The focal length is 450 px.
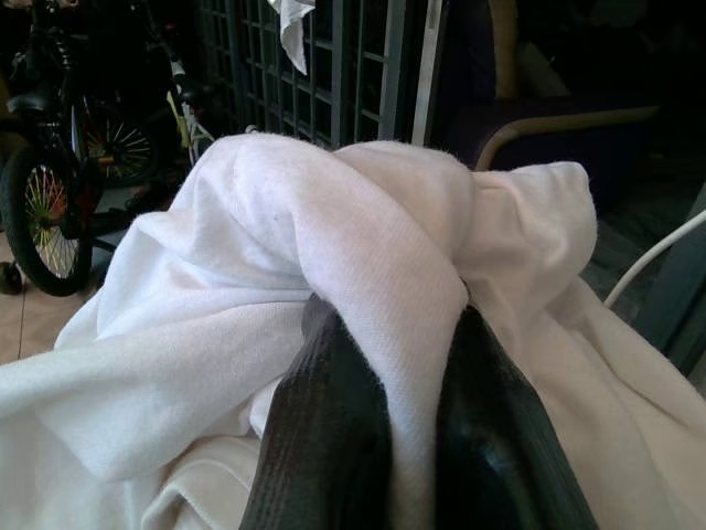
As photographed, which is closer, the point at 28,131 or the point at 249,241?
the point at 249,241

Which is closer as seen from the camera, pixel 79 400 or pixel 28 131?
pixel 79 400

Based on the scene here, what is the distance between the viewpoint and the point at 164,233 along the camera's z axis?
0.118m

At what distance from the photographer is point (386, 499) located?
0.194 feet

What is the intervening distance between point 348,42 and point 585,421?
1107 millimetres

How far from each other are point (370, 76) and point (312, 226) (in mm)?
1125

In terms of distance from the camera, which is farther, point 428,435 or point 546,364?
point 546,364

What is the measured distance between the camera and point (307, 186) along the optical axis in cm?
7.9

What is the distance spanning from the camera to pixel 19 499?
111 millimetres

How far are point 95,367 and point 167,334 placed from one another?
1.5 cm

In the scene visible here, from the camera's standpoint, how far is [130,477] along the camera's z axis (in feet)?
0.329

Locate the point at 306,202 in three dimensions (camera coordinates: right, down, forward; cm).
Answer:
(-0.8, -1.0, 7.5)

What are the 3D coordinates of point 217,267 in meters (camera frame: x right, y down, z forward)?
(-0.032, 0.002, 0.103)

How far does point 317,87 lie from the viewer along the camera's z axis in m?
1.236

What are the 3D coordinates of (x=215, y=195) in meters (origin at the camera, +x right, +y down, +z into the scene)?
(-0.032, -0.015, 0.102)

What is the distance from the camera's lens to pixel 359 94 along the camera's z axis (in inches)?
43.76

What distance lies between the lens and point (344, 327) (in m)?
0.064

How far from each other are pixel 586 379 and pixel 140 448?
104 millimetres

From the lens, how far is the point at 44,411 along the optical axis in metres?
0.098

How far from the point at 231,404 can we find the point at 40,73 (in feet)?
5.155

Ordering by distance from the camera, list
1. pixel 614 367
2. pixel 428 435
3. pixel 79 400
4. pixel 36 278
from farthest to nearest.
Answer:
pixel 36 278 → pixel 614 367 → pixel 79 400 → pixel 428 435

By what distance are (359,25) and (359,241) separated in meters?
1.106

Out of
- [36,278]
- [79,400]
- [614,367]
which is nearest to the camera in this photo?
[79,400]
